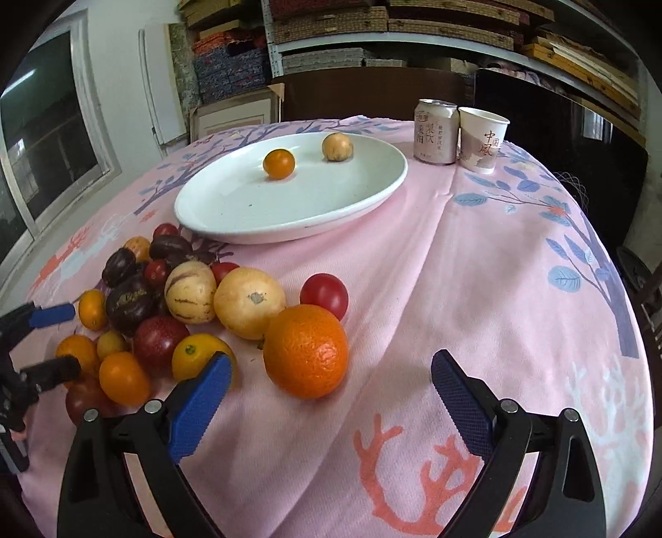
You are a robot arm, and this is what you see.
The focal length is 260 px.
The distance between the lens and the surface at (x=197, y=339) is 0.11 m.
Out of the surface at (x=472, y=202) and the surface at (x=330, y=375), the one further from the camera is the surface at (x=472, y=202).
The direct distance between the surface at (x=330, y=375) and the surface at (x=238, y=397) works out to 0.06 m.
